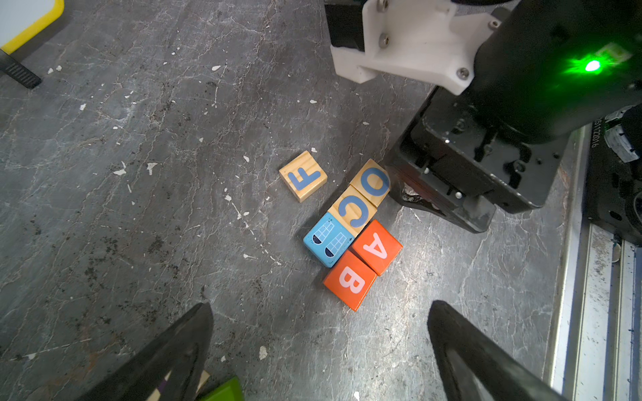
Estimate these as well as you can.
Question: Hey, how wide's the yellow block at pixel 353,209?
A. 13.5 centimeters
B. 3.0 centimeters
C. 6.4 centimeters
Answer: B. 3.0 centimeters

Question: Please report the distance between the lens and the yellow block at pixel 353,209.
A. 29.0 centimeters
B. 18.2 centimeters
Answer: B. 18.2 centimeters

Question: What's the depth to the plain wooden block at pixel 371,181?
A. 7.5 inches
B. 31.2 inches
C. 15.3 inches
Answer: A. 7.5 inches

